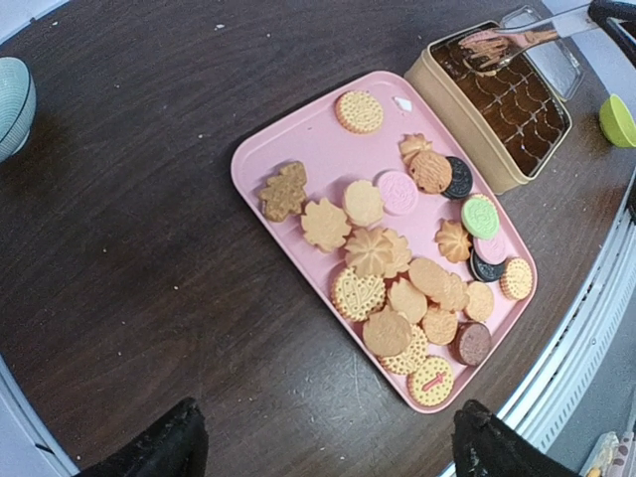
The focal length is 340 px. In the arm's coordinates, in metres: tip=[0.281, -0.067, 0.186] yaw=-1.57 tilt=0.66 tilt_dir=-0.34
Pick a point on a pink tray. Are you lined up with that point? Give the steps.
Pink tray: at (336, 156)
Going straight down, the gripper lands at: (274, 352)
Error right in the picture ≈ 0.051 m
Error up in the picture ≈ 0.176 m
Picture right, in the arm's axes = (cos(yaw), sin(yaw)) = (cos(-1.57), sin(-1.57)) = (0.001, -1.000)
Picture up, in the arm's axes = (-sin(yaw), cos(yaw)) = (1.000, 0.001)
Move = error right × picture right + error up × picture up = 0.051 × (0.001, -1.000) + 0.176 × (1.000, 0.001) = (0.176, -0.051) m
Goal = tip + move = (0.281, -0.067) + (0.176, -0.051) = (0.457, -0.118) m
Length of the move = √(0.176² + (-0.051)²) = 0.183 m
Lined up (within 0.02 m)? 0.183 ≥ 0.02, so no
